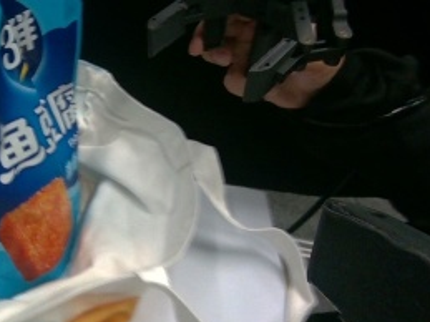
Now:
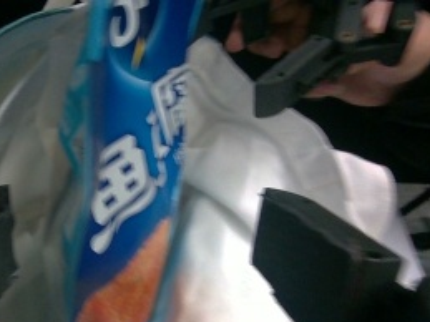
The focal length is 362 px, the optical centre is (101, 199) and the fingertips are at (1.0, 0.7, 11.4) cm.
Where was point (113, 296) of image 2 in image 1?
[23, 222]
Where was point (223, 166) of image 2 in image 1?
[120, 158]
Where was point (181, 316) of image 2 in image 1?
[80, 250]
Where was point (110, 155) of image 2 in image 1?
[9, 129]
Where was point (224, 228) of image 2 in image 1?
[120, 198]
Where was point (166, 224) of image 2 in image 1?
[60, 182]
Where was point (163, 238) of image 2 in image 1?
[59, 191]
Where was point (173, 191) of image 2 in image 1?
[67, 163]
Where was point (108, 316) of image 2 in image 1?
[22, 238]
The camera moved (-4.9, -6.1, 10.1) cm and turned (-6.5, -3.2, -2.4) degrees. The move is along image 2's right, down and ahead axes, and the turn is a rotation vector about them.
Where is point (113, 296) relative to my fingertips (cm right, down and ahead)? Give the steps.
Match in image 1: (23, 222)
Lens distortion: small
With the camera's turn undone = (23, 222) rotated by (6.5, 3.2, 2.4) degrees = (44, 178)
Shift in y = 178 − 296 = -118 px
Pixels from centre = 178 − 199 = -21 px
Depth = (focal length × move down − pixels from centre × move ahead) ÷ shift = (362 × (-6.1) − (-21) × 10.1) ÷ (-118) = (-2208.2 − (-212.1)) ÷ (-118) = -1996.1 ÷ (-118) = 16.9 cm
Right of the camera = (x − centre x) × depth ÷ focal length = (113 − 101) × 16.9 ÷ 362 = 0.6 cm
Down from the camera = (y − centre y) × depth ÷ focal length = (296 − 199) × 16.9 ÷ 362 = 4.5 cm
From the fingertips = (right, down, depth) − fingertips = (0.6, 4.5, 16.9) − (1.0, 0.7, 11.4) = (-0.4, 3.8, 5.5) cm
Would closing now pinch that exact spot? no
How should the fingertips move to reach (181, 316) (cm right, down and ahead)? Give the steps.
Match in image 1: (80, 250)
Lens distortion: small
With the camera's turn undone = (80, 250) rotated by (6.5, 3.2, 2.4) degrees = (99, 208)
Shift in y = 208 − 316 = -108 px
Pixels from centre = 208 − 199 = 9 px
Depth = (focal length × move down − pixels from centre × move ahead) ÷ shift = (362 × (-6.1) − 9 × 10.1) ÷ (-108) = (-2208.2 − 90.9) ÷ (-108) = -2299.1 ÷ (-108) = 21.3 cm
Right of the camera = (x − centre x) × depth ÷ focal length = (181 − 101) × 21.3 ÷ 362 = 4.7 cm
Down from the camera = (y − centre y) × depth ÷ focal length = (316 − 199) × 21.3 ÷ 362 = 6.9 cm
From the fingertips = (right, down, depth) − fingertips = (4.7, 6.9, 21.3) − (1.0, 0.7, 11.4) = (3.7, 6.2, 9.9) cm
Would closing now pinch that exact spot? no
